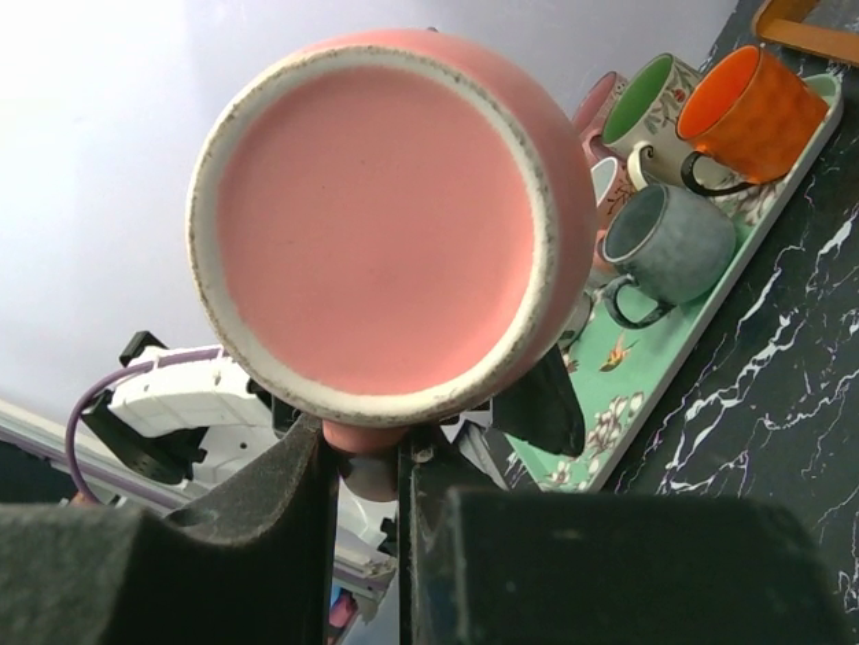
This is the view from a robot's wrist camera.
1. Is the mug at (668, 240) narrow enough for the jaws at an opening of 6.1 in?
yes
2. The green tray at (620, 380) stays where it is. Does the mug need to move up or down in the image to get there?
down
